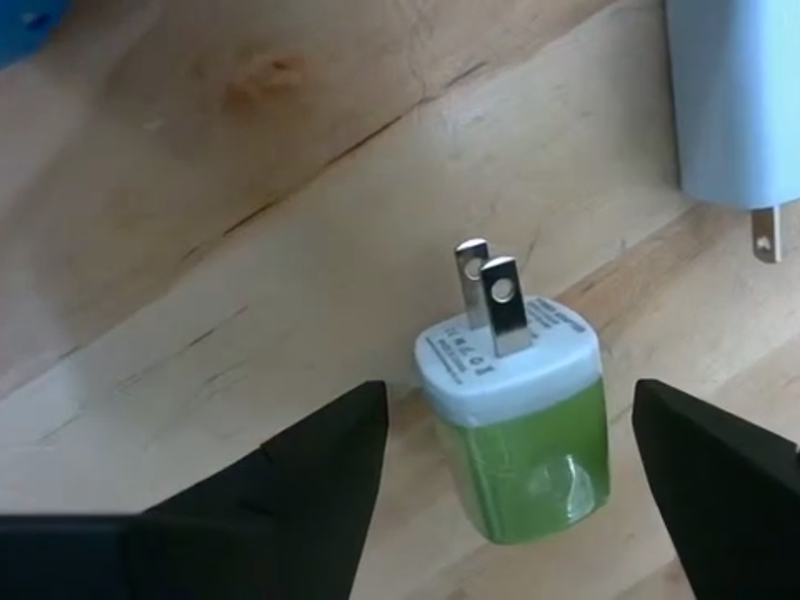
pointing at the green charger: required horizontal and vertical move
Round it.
left 0.00m and up 0.02m

